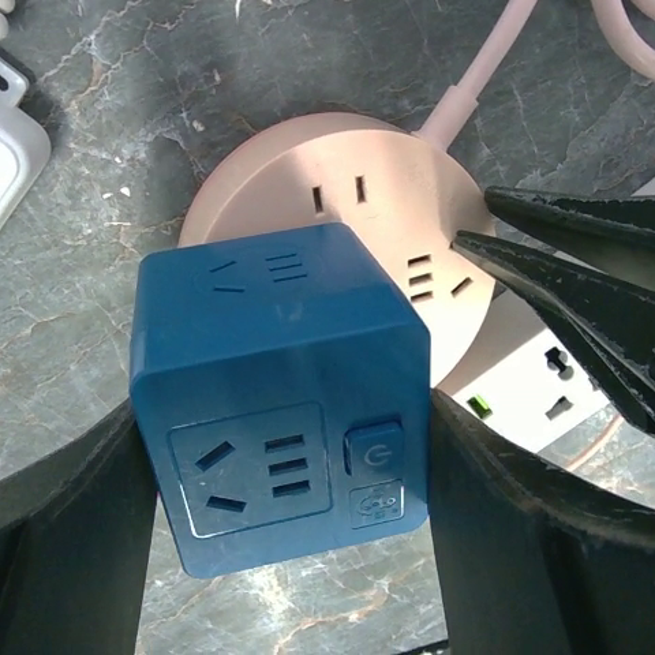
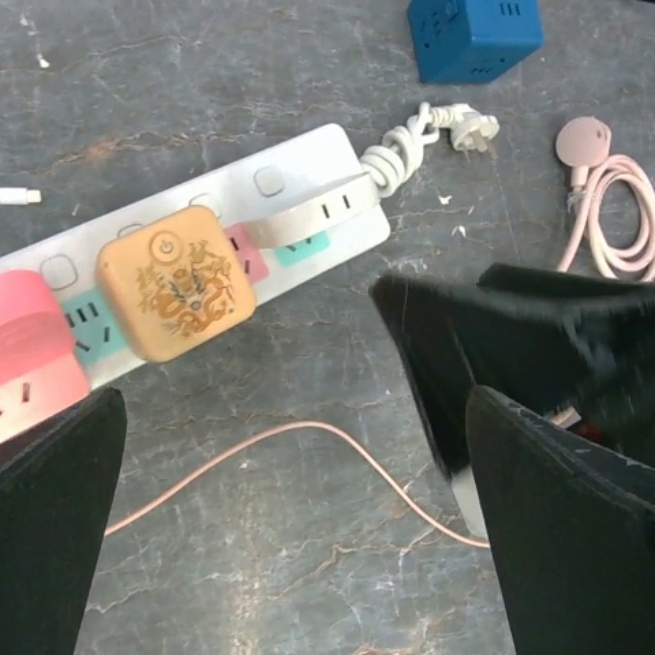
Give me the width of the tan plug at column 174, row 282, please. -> Side to side, the width of the tan plug at column 174, row 282 is about 6.0 cm.
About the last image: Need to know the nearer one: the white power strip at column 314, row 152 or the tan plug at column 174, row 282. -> Between the white power strip at column 314, row 152 and the tan plug at column 174, row 282, the one that comes first in depth is the tan plug.
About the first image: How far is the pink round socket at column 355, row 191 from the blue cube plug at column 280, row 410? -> A straight line from the pink round socket at column 355, row 191 to the blue cube plug at column 280, row 410 would be 7.8 cm long.
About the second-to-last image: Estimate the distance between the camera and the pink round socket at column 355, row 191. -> Looking through the camera, the pink round socket at column 355, row 191 is about 16.7 cm away.
